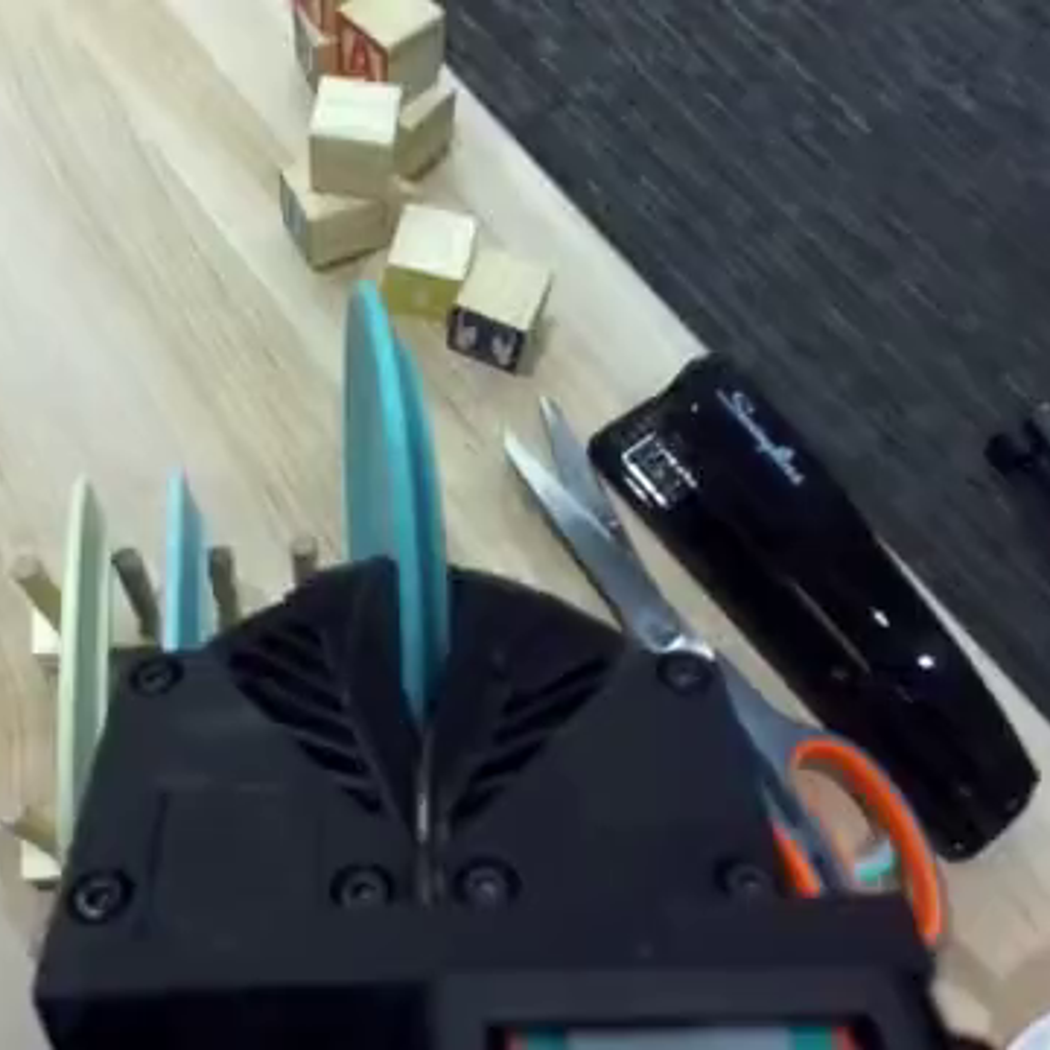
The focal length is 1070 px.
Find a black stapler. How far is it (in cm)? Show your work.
Location: (707, 462)
Opposite edges: (653, 400), (1019, 812)
Apparent span = sqrt((1019 - 653)**2 + (812 - 400)**2) = 551 px
True span ~ 16.9 cm
Distance = focal length * true span / apparent span = 1070 * 16.9 / 551 = 32.8 cm
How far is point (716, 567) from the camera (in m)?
0.370
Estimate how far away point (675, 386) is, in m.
0.347
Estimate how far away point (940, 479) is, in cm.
141.6
